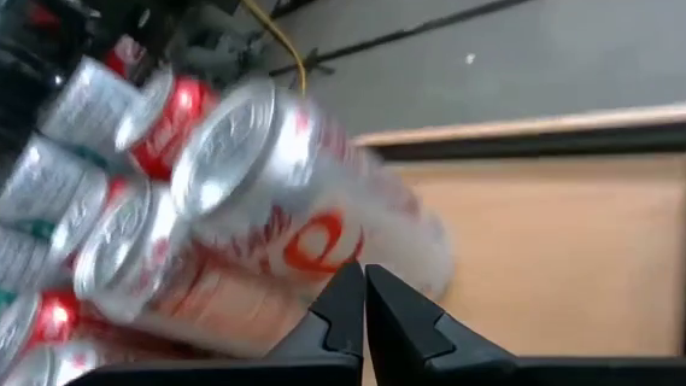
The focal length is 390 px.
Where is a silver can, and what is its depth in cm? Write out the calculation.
Pixel: (81, 117)
Opposite edges: (77, 151), (118, 76)
Size in pixels = sqrt((118 - 77)^2 + (151 - 76)^2) = 85 px
Actual size ≈ 5.6 cm
Depth = focal length * actual size / size in pixels = 390 * 5.6 / 85 = 25.7 cm
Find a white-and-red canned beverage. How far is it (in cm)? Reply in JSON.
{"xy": [153, 281], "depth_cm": 15.7}
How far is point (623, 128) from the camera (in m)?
0.302
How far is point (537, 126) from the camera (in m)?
0.350
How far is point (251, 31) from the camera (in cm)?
299.5
